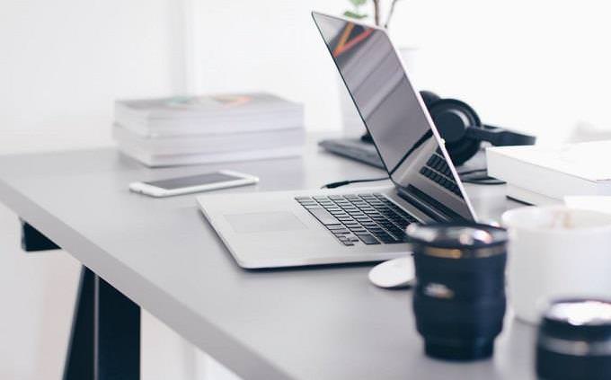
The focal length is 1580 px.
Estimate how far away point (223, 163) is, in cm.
244.3
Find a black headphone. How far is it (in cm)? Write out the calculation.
Location: (466, 128)
Endpoints: (420, 95), (531, 145)
Span in pixels = √((531 − 420)² + (145 − 95)²) = 122 px
True span ≈ 17.4 cm
Distance from the camera = focal length × true span ÷ span in pixels = 1580 × 17.4 ÷ 122 = 225.3 cm
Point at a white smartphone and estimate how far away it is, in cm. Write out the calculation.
Location: (193, 183)
Endpoints: (130, 190), (256, 177)
Span in pixels = √((256 − 130)² + (190 − 177)²) = 127 px
True span ≈ 17.6 cm
Distance from the camera = focal length × true span ÷ span in pixels = 1580 × 17.6 ÷ 127 = 219.0 cm
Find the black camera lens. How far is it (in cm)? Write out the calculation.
Location: (459, 288)
Endpoints: (456, 224), (461, 358)
Span in pixels = √((461 − 456)² + (358 − 224)²) = 134 px
True span ≈ 12.1 cm
Distance from the camera = focal length × true span ÷ span in pixels = 1580 × 12.1 ÷ 134 = 142.7 cm
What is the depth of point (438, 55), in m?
3.070
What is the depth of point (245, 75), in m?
2.853
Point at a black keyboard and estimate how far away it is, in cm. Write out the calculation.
Location: (359, 217)
Endpoints: (295, 199), (416, 221)
Span in pixels = √((416 − 295)² + (221 − 199)²) = 123 px
True span ≈ 14.8 cm
Distance from the camera = focal length × true span ÷ span in pixels = 1580 × 14.8 ÷ 123 = 190.1 cm
